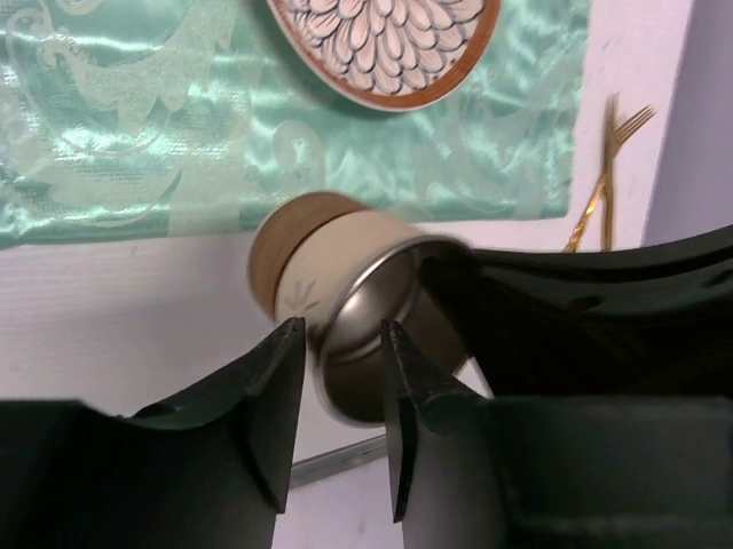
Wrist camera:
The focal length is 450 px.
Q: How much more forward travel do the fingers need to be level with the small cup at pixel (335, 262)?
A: 1.9 cm.
